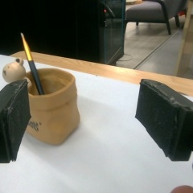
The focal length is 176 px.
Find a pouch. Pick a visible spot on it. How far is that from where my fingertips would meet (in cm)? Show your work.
Where the fingertips would meet: at (85, 106), depth ≈ 11.2 cm
Pouch: at (51, 109), depth ≈ 19.2 cm
Forward = object depth − fingertip depth = 19.2 − 11.2 = 8.0 cm
Right of the fingertips ≈ -3.0 cm
Down from the fingertips ≈ 0.7 cm
Straight-line distance = √(forward² + right² + down²) = √(8.0² + (-3.0)² + 0.7²) = 8.6 cm
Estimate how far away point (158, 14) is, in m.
2.799
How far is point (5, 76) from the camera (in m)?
0.200
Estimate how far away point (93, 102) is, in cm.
29.5
